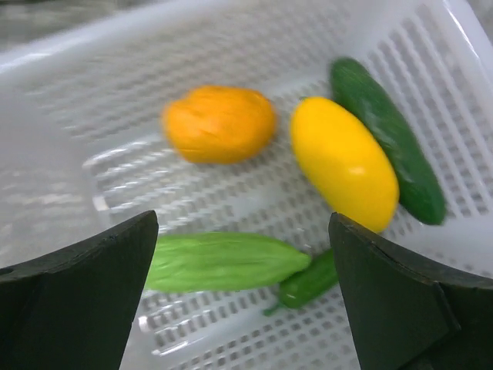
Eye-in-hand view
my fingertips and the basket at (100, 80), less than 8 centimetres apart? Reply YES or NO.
NO
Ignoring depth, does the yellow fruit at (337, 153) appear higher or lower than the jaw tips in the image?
higher
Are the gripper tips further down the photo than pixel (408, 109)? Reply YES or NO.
YES
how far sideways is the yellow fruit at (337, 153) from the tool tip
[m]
right 0.071 metres
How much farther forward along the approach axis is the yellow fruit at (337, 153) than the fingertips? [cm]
8.8 centimetres
